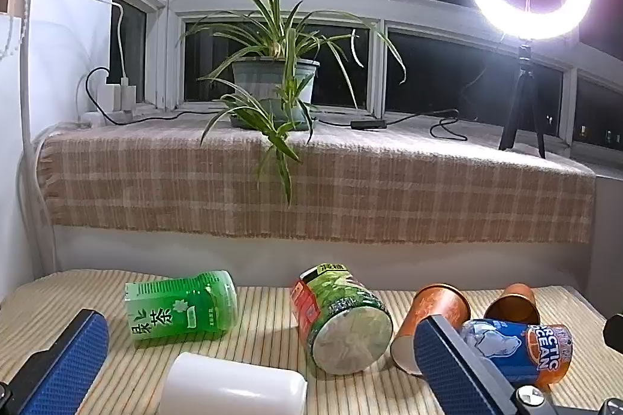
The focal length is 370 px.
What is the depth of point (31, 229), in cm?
51.1
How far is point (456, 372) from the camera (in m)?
0.077
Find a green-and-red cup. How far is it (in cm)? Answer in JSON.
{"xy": [342, 327], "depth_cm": 30.7}
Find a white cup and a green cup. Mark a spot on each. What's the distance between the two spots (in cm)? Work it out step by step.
White cup: pixel (234, 406), depth ~ 22.0 cm
Green cup: pixel (181, 316), depth ~ 36.0 cm
Offset in the image plane ~ 6.5 cm
Depth offset = 36.0 - 22.0 = 14.0 cm
Total distance = sqrt(offset in the image plane**2 + depth offset**2) = sqrt(6.5**2 + 14.0**2) = 15.4 cm
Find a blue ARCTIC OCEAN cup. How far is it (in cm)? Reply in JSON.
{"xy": [520, 351], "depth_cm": 26.7}
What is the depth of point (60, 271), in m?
0.545
